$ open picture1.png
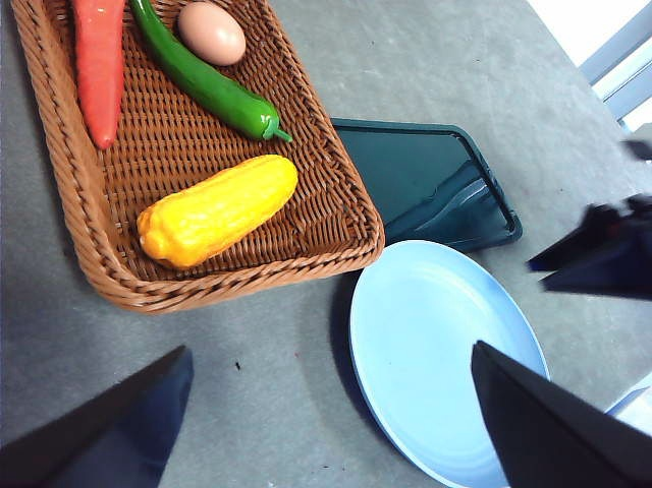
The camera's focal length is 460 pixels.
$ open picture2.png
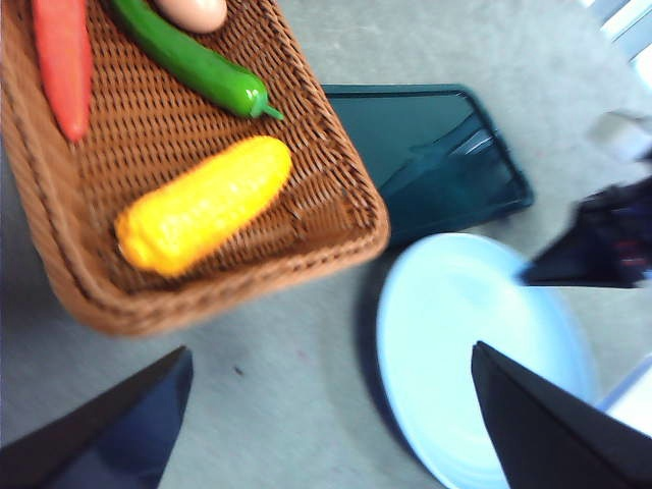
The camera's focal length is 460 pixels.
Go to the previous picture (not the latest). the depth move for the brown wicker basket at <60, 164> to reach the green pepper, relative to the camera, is farther
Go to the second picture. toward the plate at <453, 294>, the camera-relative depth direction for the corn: farther
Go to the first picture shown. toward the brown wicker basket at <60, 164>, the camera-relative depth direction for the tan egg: closer
